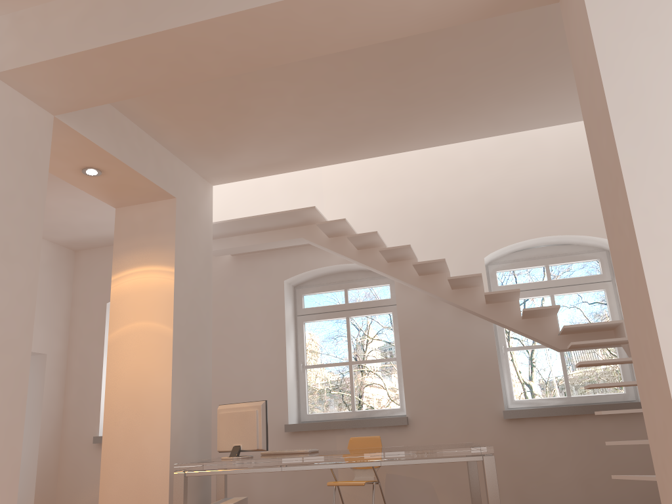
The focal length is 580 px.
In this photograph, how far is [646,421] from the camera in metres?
2.40

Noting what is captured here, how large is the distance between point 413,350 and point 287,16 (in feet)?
13.3

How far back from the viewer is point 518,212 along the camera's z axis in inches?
248

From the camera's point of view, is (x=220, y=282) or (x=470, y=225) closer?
(x=470, y=225)

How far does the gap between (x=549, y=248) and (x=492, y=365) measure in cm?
151

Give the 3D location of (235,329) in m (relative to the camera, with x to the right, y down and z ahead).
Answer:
(-1.18, 0.91, 6.84)

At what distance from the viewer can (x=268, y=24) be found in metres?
3.09

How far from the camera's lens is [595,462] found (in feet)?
17.9

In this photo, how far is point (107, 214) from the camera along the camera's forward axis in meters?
6.60

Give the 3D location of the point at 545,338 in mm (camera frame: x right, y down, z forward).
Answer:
(1891, 778, 5249)

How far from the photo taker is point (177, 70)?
343cm

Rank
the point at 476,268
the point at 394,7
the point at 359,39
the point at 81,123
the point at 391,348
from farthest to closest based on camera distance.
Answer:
the point at 391,348, the point at 476,268, the point at 81,123, the point at 359,39, the point at 394,7

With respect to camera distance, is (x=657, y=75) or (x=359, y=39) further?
(x=359, y=39)

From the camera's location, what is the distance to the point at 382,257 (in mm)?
5876

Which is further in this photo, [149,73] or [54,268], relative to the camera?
[54,268]

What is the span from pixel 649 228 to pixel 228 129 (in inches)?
141

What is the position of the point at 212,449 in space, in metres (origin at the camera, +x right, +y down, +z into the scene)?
(-1.38, 2.21, 6.52)

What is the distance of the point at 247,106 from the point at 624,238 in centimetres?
311

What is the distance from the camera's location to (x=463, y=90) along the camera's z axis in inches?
179

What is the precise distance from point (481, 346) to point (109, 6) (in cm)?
457

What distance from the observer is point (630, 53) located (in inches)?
93.0

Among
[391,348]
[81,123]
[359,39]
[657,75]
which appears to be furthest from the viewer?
[391,348]

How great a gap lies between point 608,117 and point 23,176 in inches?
126
